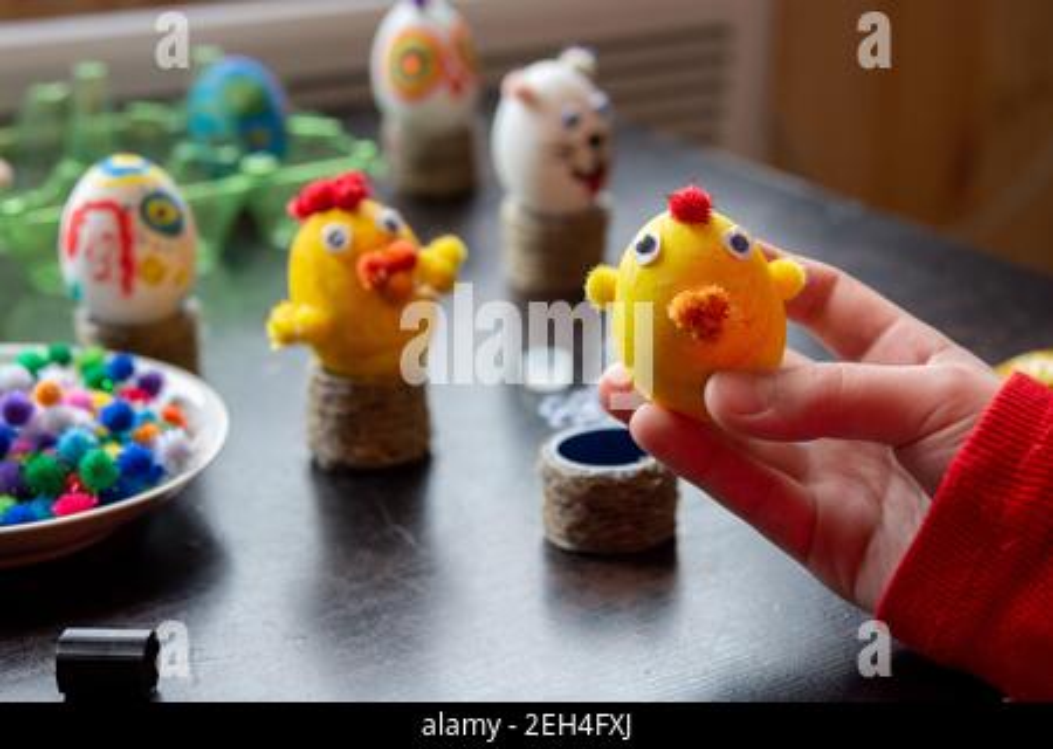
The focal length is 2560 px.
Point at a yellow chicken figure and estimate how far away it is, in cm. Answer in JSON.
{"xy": [693, 303], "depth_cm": 70.8}
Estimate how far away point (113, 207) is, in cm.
86.5
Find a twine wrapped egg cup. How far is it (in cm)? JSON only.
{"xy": [604, 492], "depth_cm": 78.0}
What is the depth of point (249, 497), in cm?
82.2
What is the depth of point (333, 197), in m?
0.817
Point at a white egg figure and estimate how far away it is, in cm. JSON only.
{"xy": [127, 242], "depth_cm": 86.7}
